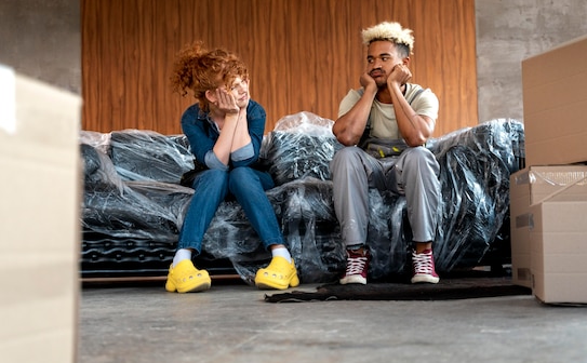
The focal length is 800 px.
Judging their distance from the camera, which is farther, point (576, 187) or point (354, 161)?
point (354, 161)

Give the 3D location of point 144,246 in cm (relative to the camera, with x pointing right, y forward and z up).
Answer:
(-53, 285, -23)

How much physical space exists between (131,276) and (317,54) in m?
2.84

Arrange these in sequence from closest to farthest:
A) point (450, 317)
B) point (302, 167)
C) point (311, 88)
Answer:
point (450, 317), point (302, 167), point (311, 88)

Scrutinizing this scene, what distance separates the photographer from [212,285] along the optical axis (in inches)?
115

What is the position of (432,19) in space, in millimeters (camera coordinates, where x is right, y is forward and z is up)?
(918, 5274, 1064)

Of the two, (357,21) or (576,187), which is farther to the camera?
(357,21)

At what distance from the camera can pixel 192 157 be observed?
347 cm

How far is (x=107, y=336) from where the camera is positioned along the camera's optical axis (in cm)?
140

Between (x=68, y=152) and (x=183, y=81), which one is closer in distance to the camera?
(x=68, y=152)

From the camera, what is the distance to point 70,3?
5598 millimetres

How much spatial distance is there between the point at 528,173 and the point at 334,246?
0.90 meters

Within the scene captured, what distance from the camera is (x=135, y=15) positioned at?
551 cm

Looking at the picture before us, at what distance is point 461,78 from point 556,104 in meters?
3.16

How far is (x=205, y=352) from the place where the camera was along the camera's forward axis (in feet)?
3.93

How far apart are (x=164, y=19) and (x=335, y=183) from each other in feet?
10.6

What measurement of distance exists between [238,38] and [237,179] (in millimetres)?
2892

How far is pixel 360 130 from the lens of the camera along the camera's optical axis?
273cm

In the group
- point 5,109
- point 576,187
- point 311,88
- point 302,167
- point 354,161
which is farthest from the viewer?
point 311,88

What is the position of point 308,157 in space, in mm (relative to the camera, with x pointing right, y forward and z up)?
(60, 3154, 96)

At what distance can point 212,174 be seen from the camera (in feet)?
8.82

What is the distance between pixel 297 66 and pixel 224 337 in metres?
4.11

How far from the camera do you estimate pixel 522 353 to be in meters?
1.13
